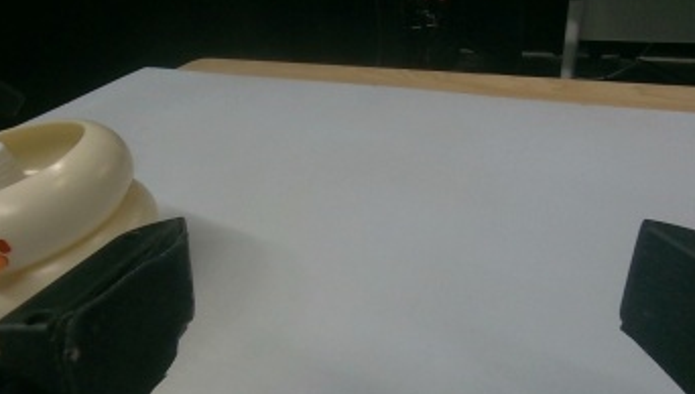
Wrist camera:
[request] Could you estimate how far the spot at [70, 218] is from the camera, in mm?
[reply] 186 mm.
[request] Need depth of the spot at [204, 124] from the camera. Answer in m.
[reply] 0.454 m.
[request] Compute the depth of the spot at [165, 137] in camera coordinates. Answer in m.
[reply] 0.445 m.
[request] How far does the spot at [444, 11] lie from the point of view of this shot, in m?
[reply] 1.949 m.
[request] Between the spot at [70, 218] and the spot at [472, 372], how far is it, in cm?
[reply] 18.1 cm.
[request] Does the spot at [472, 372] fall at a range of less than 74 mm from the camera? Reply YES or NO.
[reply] NO.
